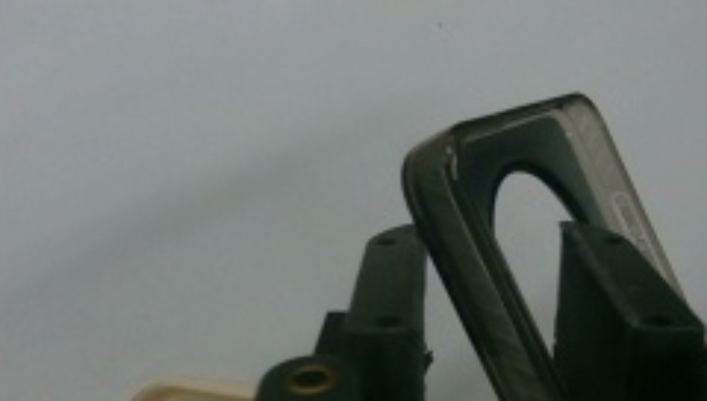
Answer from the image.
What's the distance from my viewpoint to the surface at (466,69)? about 295 mm
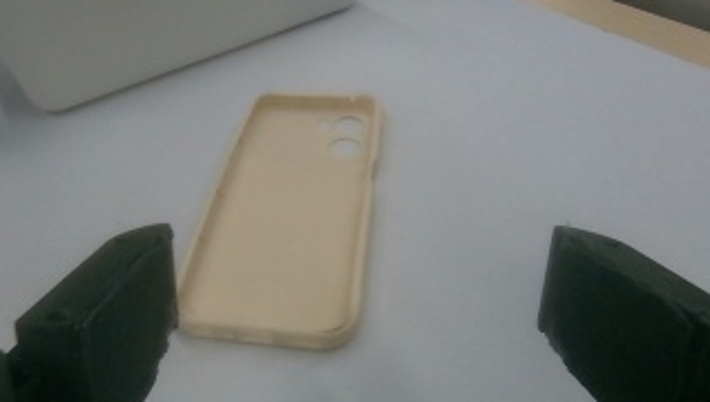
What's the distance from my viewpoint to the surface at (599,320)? about 84 mm
